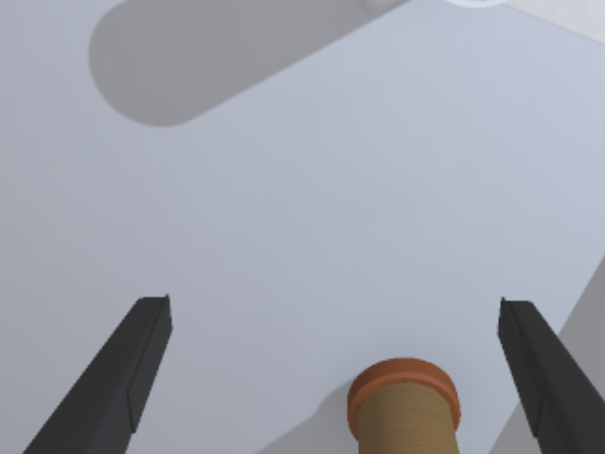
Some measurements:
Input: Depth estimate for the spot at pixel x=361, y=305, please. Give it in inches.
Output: 21.4 inches.
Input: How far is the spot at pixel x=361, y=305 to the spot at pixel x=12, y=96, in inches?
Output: 11.3 inches.
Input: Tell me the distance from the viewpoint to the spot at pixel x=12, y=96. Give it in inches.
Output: 18.6 inches.
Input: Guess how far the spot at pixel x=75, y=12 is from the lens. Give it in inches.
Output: 17.4 inches.
